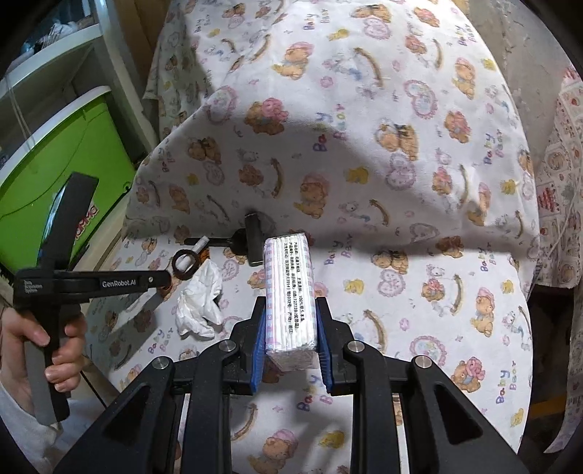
Is the distance from the camera to the spot at pixel (x=453, y=235) greater than the distance to the spot at pixel (x=465, y=138)? Yes or no?

Yes.

What's the distance from my viewpoint to the spot at pixel (x=258, y=97) in inches? Answer in a sentence.

I'd say 5.6 inches.

How far away does the spot at pixel (x=262, y=422) sit from the point where this was shot in inches? Tell me briefly.

5.2 inches, roughly.

is the spot at pixel (x=362, y=92) closer than 10 inches to the camera
Yes or no?

Yes.

How far apart are the spot at pixel (x=262, y=422) and the spot at pixel (x=453, y=235) in real space, point to point in inches? Tell me briefly.

9.5 inches

Tell me the distance from the camera to the spot at pixel (x=413, y=133). Use inches. Tell me briefly.

Close to 5.5 inches.

Estimate depth: the spot at pixel (x=156, y=406). Use inches. Answer in a sentence.

The depth is 1.7 inches.

What is the true 3D distance from the spot at pixel (x=362, y=92) to the spot at pixel (x=465, y=138) in inches? Tell me briefly.

Estimated: 4.2 inches.

